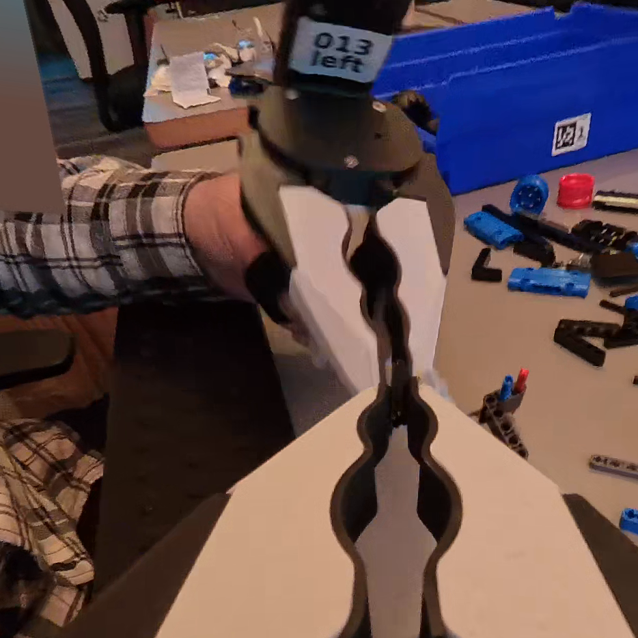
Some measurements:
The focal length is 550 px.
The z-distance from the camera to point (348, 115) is 0.272 metres.
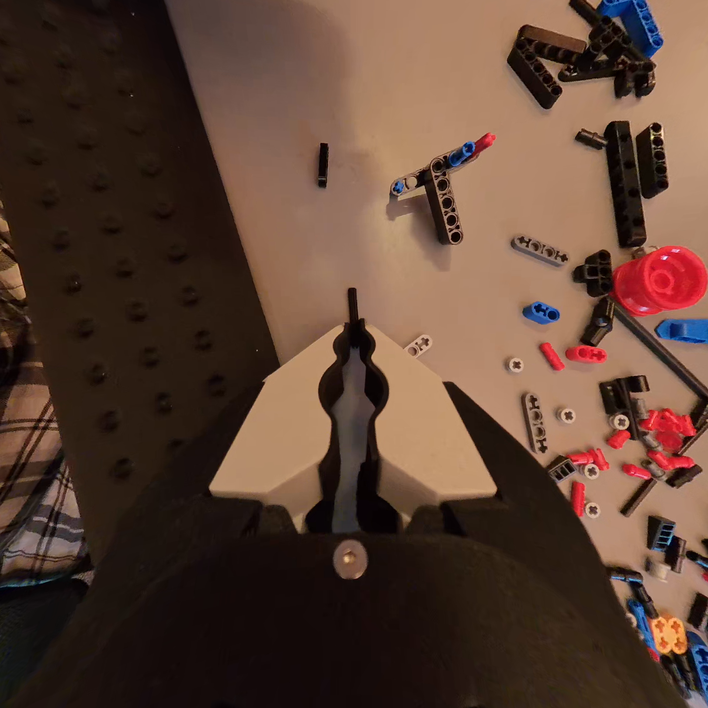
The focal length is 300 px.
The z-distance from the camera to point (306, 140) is 0.164 metres.
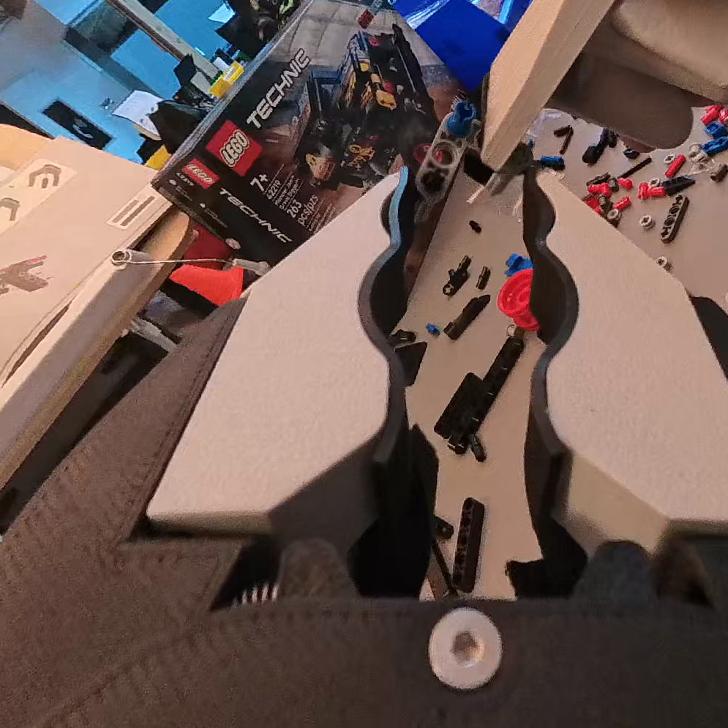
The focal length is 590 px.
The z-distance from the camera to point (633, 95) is 0.149 metres.
